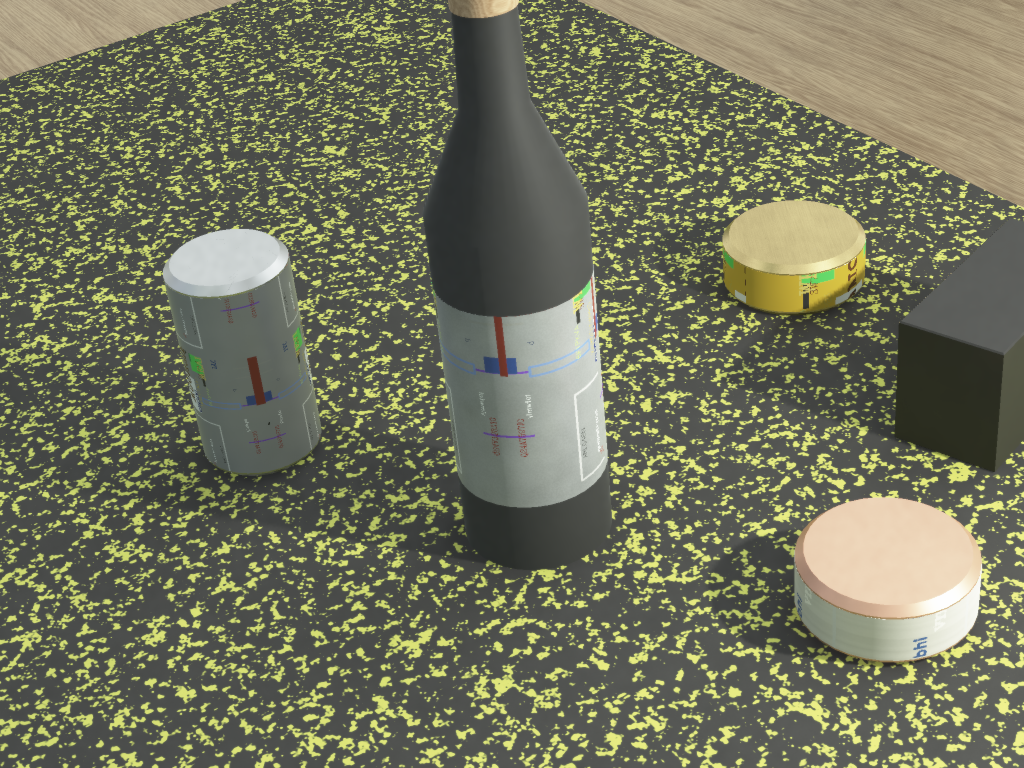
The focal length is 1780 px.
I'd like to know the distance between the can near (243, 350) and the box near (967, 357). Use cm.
approx. 36.8 centimeters
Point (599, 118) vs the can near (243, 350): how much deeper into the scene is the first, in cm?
approx. 37.1 centimeters
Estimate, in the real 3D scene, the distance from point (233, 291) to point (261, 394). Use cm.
approx. 6.4 centimeters
